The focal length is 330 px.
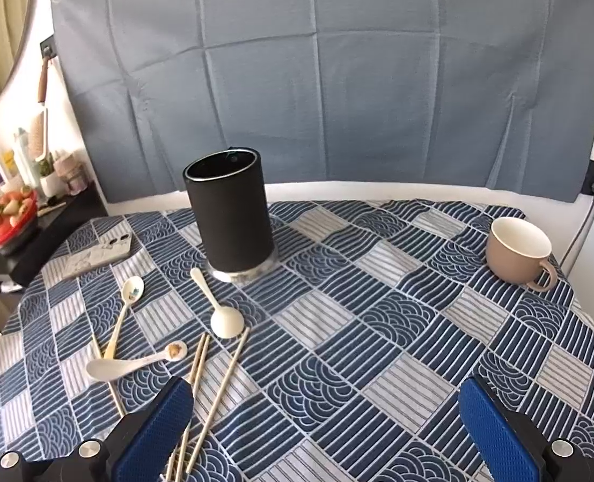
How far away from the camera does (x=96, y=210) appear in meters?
0.761

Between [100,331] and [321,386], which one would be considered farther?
[100,331]

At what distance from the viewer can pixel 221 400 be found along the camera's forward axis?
1.061 ft

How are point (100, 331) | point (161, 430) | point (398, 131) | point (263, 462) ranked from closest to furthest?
point (161, 430), point (263, 462), point (100, 331), point (398, 131)

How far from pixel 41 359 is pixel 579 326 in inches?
31.94

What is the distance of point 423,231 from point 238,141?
0.396 m

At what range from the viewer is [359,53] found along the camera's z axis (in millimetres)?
508

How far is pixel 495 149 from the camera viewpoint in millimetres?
562

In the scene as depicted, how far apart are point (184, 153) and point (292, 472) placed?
63.4 centimetres

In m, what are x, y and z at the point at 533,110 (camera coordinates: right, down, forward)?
(0.451, -0.278, 0.491)

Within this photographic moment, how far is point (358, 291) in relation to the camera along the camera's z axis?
434 millimetres

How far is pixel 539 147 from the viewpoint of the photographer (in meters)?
0.532

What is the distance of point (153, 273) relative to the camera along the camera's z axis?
513mm

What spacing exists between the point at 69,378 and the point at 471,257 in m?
0.621

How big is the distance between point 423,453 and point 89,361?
15.81 inches

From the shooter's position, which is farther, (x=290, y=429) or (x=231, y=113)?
(x=231, y=113)

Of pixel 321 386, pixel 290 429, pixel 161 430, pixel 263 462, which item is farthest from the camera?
pixel 321 386

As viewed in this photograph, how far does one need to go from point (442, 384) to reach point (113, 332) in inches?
16.92

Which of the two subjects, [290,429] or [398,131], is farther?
[398,131]

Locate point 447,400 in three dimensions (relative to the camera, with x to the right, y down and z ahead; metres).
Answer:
(0.158, 0.164, 0.291)

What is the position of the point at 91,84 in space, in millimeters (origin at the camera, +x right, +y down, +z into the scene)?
(-468, -373, 585)

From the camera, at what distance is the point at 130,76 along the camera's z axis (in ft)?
1.880

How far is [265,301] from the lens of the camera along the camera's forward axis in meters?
0.438
